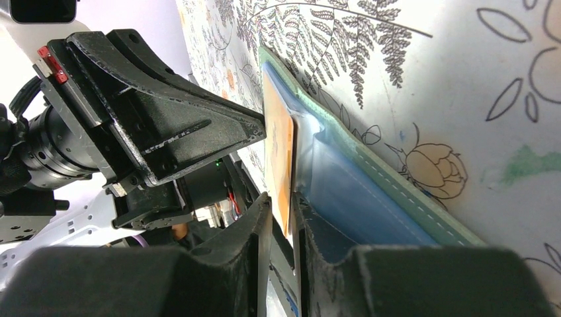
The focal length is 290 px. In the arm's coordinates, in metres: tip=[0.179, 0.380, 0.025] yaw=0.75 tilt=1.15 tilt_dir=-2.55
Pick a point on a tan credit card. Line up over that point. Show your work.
Tan credit card: pixel (279, 123)
Going straight down, the gripper lands at: (290, 193)
Error right in the image ≈ -0.023 m
Error up in the image ≈ 0.030 m
Image right, in the arm's axes = (cos(yaw), sin(yaw)) = (cos(0.75), sin(0.75)) = (0.732, 0.682)
Image up, in the arm's axes = (-sin(yaw), cos(yaw)) = (-0.682, 0.732)
Move = error right × image right + error up × image up = -0.023 × (0.732, 0.682) + 0.030 × (-0.682, 0.732) = (-0.037, 0.006) m
Target = tip + move = (0.179, 0.380) + (-0.037, 0.006) = (0.142, 0.386) m
Distance to move = √((-0.037)² + 0.006²) = 0.037 m
Lined up before moving (within 0.02 m)? 0.037 ≥ 0.02, so no
